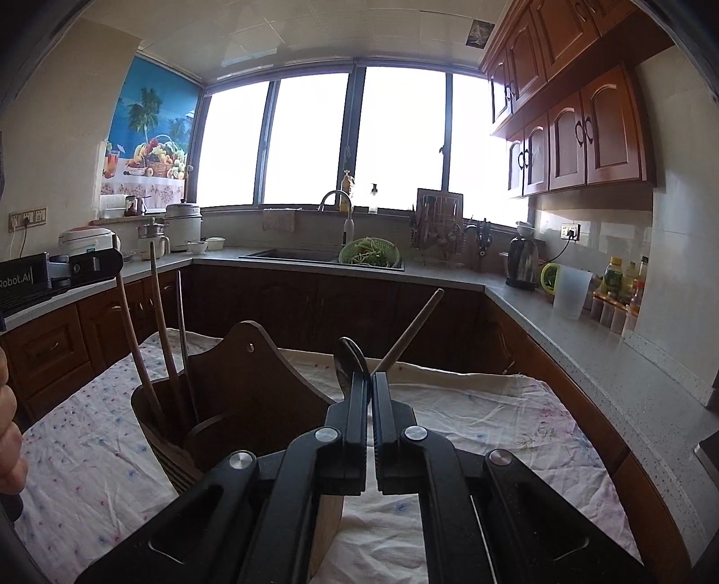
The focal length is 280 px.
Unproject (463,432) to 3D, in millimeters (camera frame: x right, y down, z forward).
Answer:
(130, 165, 327)

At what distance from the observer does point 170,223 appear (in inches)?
52.35

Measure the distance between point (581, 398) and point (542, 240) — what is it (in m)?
1.488

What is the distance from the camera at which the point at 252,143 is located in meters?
1.725

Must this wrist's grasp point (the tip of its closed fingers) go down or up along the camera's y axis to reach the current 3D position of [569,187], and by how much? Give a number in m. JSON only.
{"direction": "up", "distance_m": 0.507}

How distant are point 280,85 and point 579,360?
2.447 metres

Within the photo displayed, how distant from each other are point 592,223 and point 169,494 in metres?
1.613

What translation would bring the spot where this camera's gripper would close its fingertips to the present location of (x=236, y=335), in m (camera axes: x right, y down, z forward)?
(-0.086, -0.019, 0.038)

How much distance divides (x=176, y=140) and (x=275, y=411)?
94.16 inches

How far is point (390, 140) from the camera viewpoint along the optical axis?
64.08 inches

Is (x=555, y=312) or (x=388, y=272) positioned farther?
(x=388, y=272)

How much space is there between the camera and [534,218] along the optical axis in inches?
63.02

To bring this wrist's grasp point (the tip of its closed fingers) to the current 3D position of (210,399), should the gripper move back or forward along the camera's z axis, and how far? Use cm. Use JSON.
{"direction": "forward", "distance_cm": 5.2}

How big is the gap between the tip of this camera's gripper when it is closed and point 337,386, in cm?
29.2

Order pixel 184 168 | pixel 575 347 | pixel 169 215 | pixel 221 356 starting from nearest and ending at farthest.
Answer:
1. pixel 221 356
2. pixel 575 347
3. pixel 169 215
4. pixel 184 168

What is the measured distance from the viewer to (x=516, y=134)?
122.9 cm

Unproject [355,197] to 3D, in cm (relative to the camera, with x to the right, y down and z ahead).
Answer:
(-6.3, -71.3, 168.9)

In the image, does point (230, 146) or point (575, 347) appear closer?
point (575, 347)

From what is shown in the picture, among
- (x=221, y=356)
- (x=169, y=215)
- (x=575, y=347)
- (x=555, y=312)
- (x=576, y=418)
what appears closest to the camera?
(x=221, y=356)

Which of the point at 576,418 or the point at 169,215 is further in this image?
the point at 169,215

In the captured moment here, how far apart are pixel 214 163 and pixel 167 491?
235.7 cm

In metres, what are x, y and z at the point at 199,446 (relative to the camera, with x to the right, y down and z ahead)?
(-0.094, 0.078, 0.122)

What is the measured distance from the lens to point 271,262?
1.176 metres

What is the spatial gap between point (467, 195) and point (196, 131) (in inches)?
88.10

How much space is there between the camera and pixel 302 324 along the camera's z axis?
4.090 ft

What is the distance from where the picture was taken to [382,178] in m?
1.698

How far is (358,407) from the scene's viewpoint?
0.311 feet
